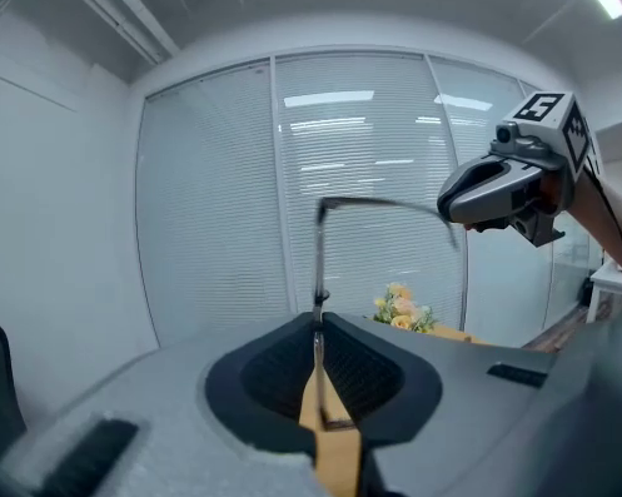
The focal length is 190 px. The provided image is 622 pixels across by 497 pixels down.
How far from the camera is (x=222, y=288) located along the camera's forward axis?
108.5 centimetres

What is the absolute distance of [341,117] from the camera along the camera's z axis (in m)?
0.907

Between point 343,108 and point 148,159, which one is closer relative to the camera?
point 343,108

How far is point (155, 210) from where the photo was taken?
1.039 meters

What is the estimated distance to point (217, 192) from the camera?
100.4 centimetres

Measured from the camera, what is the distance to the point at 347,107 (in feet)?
2.935

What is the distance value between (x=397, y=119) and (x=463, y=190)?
42.84 inches

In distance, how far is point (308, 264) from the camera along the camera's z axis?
3.407 feet

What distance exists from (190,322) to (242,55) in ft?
6.073

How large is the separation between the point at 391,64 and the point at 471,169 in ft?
4.386

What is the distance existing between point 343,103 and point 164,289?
1.663 meters

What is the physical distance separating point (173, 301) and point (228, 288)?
458 millimetres

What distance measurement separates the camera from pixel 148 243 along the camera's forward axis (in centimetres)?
107.5

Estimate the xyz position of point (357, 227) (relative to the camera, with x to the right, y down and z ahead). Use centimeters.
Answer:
(25.0, -11.2, 99.5)

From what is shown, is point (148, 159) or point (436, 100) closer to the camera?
point (436, 100)

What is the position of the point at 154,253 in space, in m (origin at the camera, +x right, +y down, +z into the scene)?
(-1.057, 0.065, 1.082)

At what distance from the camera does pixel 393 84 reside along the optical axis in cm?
85.2

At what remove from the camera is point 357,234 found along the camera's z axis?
39.40 inches

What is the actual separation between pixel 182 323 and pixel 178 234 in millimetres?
614

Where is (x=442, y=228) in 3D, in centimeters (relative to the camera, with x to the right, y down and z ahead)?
(77.2, -9.9, 97.1)
